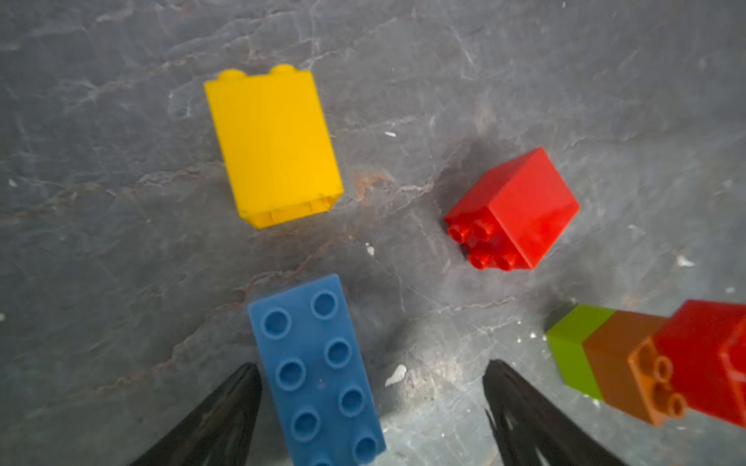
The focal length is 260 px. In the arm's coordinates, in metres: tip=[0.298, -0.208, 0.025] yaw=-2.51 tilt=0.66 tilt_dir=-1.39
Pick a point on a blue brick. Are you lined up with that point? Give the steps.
Blue brick: at (318, 371)
Where the gripper would land if lowered straight down: (371, 382)
Error right in the picture ≈ -0.020 m
Error up in the picture ≈ 0.008 m
Picture right, in the arm's axes = (cos(yaw), sin(yaw)) = (cos(-2.51), sin(-2.51)) = (-0.807, -0.590)
Picture up, in the arm's axes = (-sin(yaw), cos(yaw)) = (0.590, -0.807)
Move = error right · picture right + error up · picture up = -0.020 · (-0.807, -0.590) + 0.008 · (0.590, -0.807) = (0.021, 0.005) m
New position = tip + move = (0.298, -0.208) + (0.021, 0.005) = (0.319, -0.203) m
Distance to move = √(0.021² + 0.005²) = 0.022 m
Lined up (within 0.02 m)? 0.022 ≥ 0.02, so no
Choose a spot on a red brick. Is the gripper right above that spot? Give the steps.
Red brick: at (516, 209)
Where the gripper would land if lowered straight down: (371, 382)
Error right in the picture ≈ 0.056 m
Error up in the picture ≈ 0.060 m
Picture right, in the arm's axes = (cos(yaw), sin(yaw)) = (cos(-2.51), sin(-2.51)) = (-0.807, -0.590)
Picture up, in the arm's axes = (-sin(yaw), cos(yaw)) = (0.590, -0.807)
Move = error right · picture right + error up · picture up = 0.056 · (-0.807, -0.590) + 0.060 · (0.590, -0.807) = (-0.010, -0.081) m
New position = tip + move = (0.298, -0.208) + (-0.010, -0.081) = (0.288, -0.289) m
Distance to move = √((-0.010)² + (-0.081)²) = 0.082 m
Lined up (within 0.02 m)? 0.082 ≥ 0.02, so no
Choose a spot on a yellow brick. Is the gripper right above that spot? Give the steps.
Yellow brick: at (274, 145)
Where the gripper would land if lowered straight down: (371, 382)
Error right in the picture ≈ -0.035 m
Error up in the picture ≈ 0.074 m
Picture right, in the arm's axes = (cos(yaw), sin(yaw)) = (cos(-2.51), sin(-2.51)) = (-0.807, -0.590)
Picture up, in the arm's axes = (-sin(yaw), cos(yaw)) = (0.590, -0.807)
Move = error right · picture right + error up · picture up = -0.035 · (-0.807, -0.590) + 0.074 · (0.590, -0.807) = (0.072, -0.039) m
New position = tip + move = (0.298, -0.208) + (0.072, -0.039) = (0.370, -0.247) m
Distance to move = √(0.072² + (-0.039)²) = 0.082 m
Lined up (within 0.02 m)? 0.082 ≥ 0.02, so no
